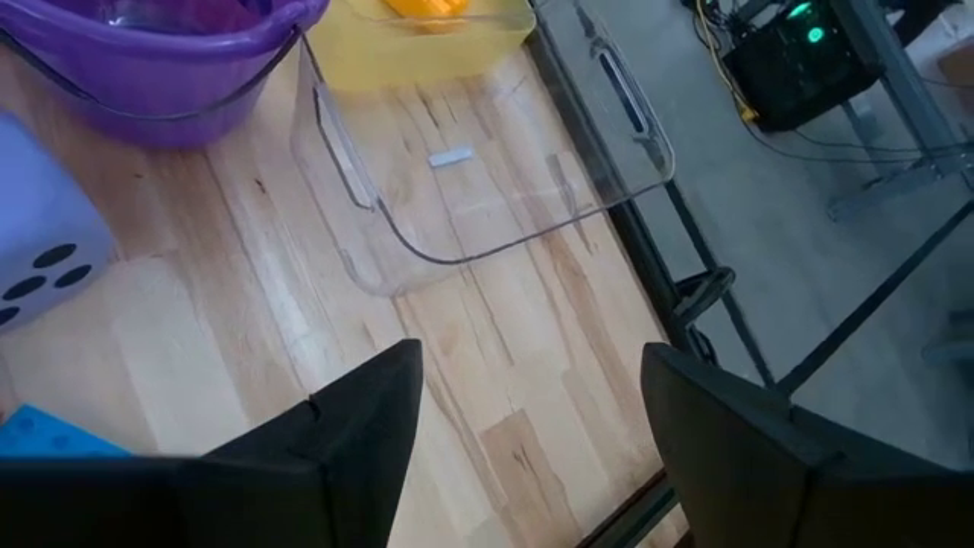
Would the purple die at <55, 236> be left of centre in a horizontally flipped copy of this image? no
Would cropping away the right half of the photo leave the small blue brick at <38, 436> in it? yes
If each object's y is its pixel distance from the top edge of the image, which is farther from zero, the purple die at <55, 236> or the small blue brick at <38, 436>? the small blue brick
